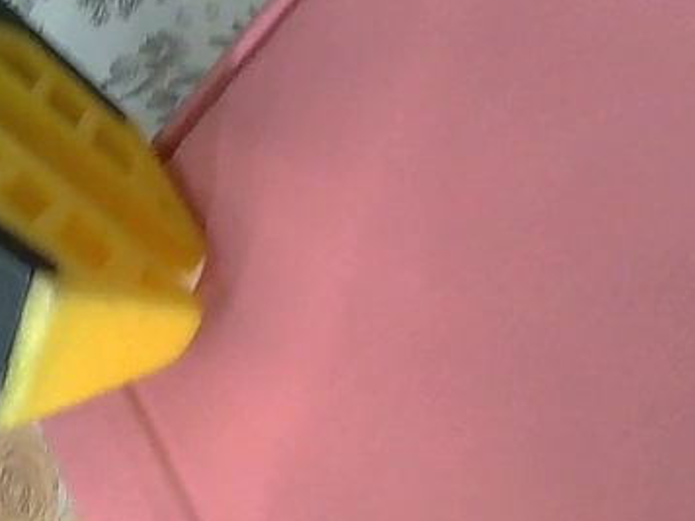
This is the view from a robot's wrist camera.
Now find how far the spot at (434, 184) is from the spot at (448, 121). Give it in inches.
0.5 in

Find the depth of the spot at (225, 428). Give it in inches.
6.0 in

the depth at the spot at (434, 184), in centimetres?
14.2 cm

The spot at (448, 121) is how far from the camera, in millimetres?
143 mm

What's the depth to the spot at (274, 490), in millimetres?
144 mm

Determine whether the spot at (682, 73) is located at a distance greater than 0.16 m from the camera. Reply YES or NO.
NO

